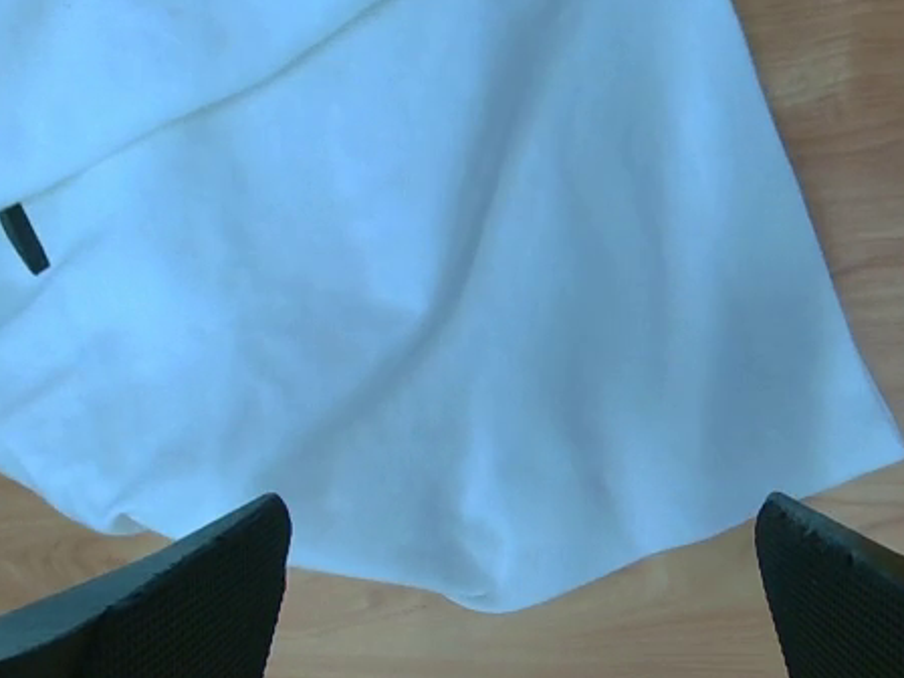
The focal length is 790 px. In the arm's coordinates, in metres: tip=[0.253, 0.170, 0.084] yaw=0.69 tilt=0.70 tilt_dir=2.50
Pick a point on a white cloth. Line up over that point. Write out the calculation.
White cloth: at (424, 229)
Spot straight below the gripper: (574, 444)
Error right in the image: about -0.040 m
Error up in the image: about 0.057 m
Image right, in the arm's axes = (cos(yaw), sin(yaw)) = (cos(0.69), sin(0.69)) = (0.771, 0.637)
Image up, in the arm's axes = (-sin(yaw), cos(yaw)) = (-0.637, 0.771)
Move = error right * image right + error up * image up = -0.040 * (0.771, 0.637) + 0.057 * (-0.637, 0.771) = (-0.067, 0.018) m
Goal = tip + move = (0.253, 0.170) + (-0.067, 0.018) = (0.186, 0.188) m
Length of the move = sqrt((-0.067)^2 + 0.018^2) = 0.069 m
Already lined up (within 0.02 m)? 0.069 >= 0.02, so no
